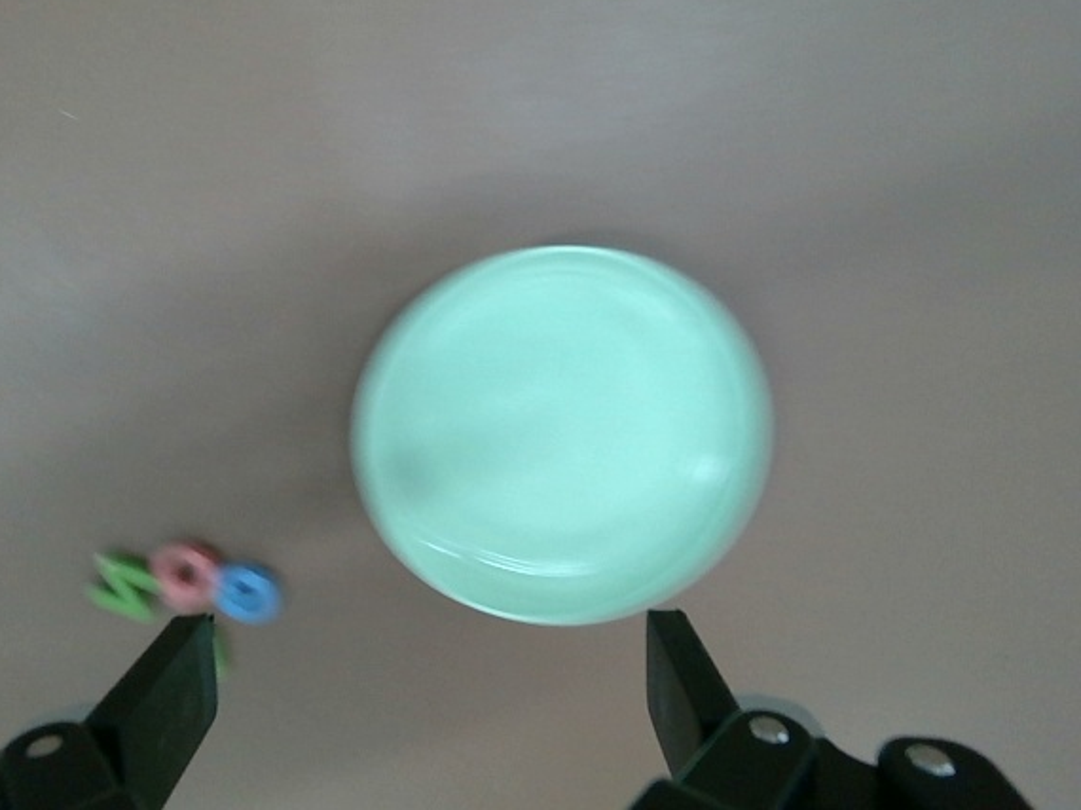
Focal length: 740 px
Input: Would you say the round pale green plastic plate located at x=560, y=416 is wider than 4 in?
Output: yes
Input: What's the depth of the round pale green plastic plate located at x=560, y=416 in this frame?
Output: around 37.9 cm
